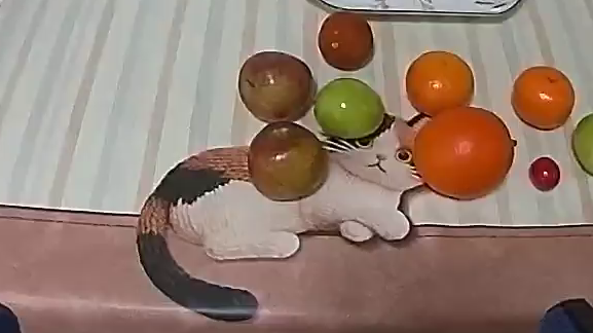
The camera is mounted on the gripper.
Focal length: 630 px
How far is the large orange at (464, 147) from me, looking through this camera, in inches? 19.9 inches
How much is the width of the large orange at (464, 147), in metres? 0.084 metres
